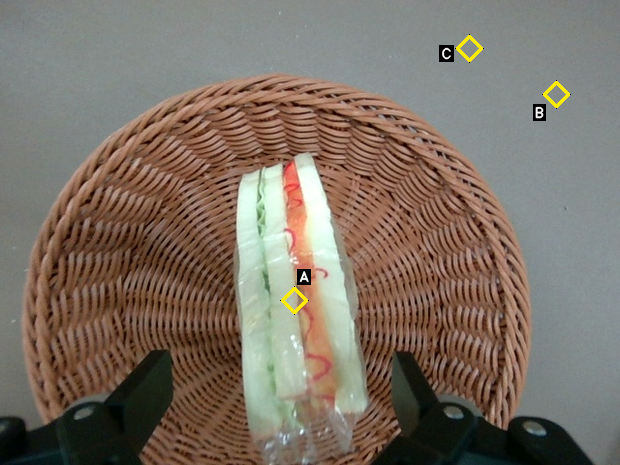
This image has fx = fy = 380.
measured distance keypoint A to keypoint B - 24 centimetres
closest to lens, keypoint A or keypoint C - keypoint A
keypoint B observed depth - 26 centimetres
